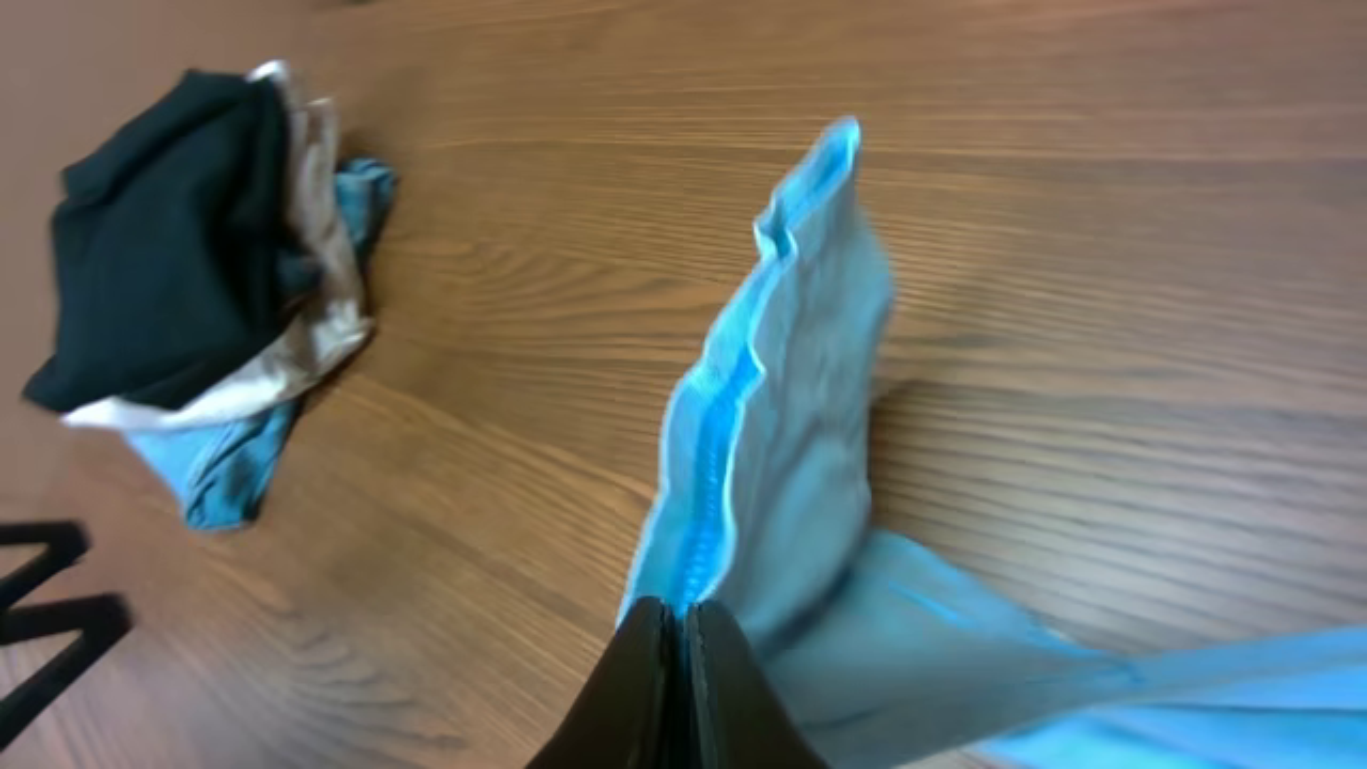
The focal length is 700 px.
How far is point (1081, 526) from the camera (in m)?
0.274
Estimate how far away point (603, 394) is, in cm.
41.0
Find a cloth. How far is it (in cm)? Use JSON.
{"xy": [325, 334], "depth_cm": 51.5}
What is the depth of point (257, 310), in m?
0.458
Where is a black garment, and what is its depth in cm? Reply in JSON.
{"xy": [167, 221], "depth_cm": 45.6}
